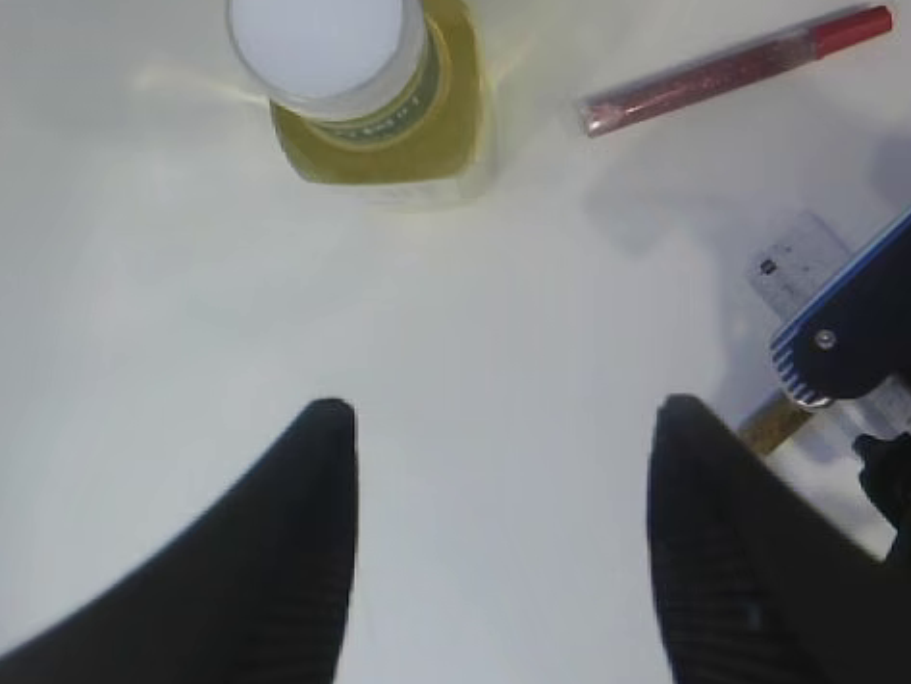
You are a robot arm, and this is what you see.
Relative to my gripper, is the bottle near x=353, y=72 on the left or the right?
Left.
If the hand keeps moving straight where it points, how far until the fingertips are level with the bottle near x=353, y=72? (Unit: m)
0.094 metres.
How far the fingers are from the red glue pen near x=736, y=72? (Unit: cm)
30.1 centimetres.
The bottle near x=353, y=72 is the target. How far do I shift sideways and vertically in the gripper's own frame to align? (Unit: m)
0.031 metres to the left / 0.029 metres up.
